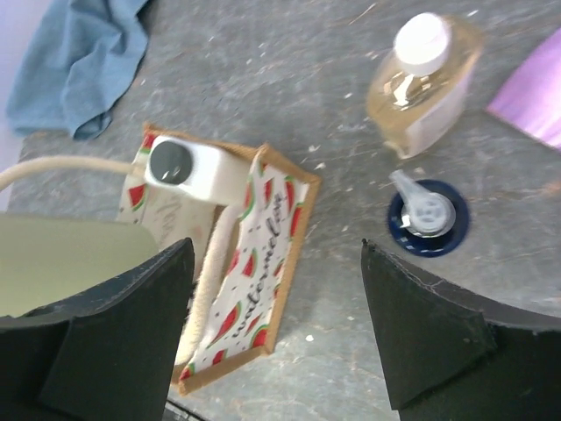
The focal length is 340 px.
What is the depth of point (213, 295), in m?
0.284
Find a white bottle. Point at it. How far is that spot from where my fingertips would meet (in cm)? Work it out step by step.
Where the fingertips would meet: at (276, 250), depth ≈ 14.9 cm
White bottle: at (203, 171), depth ≈ 27.9 cm
Forward = object depth - fingertip depth = 27.9 - 14.9 = 13.0 cm
Right of the fingertips ≈ -6.1 cm
Down from the fingertips ≈ -5.0 cm
Straight-line distance = sqrt(forward^2 + right^2 + down^2) = sqrt(13.0^2 + (-6.1)^2 + (-5.0)^2) = 15.2 cm
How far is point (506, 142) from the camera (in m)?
0.339
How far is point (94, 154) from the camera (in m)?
0.570
